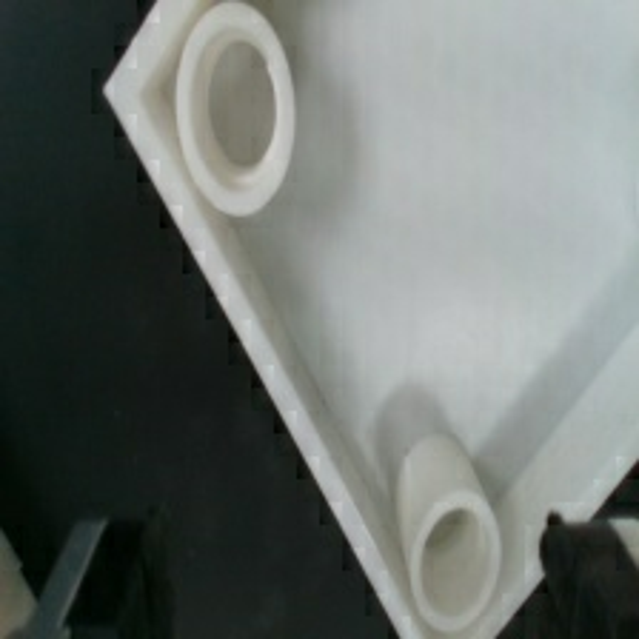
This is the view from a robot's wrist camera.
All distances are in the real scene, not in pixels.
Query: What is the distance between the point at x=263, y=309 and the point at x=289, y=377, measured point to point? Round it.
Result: 2 cm
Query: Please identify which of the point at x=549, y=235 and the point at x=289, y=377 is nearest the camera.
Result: the point at x=289, y=377
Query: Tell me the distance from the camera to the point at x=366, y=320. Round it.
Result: 17 cm
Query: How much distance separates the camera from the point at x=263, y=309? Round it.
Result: 15 cm
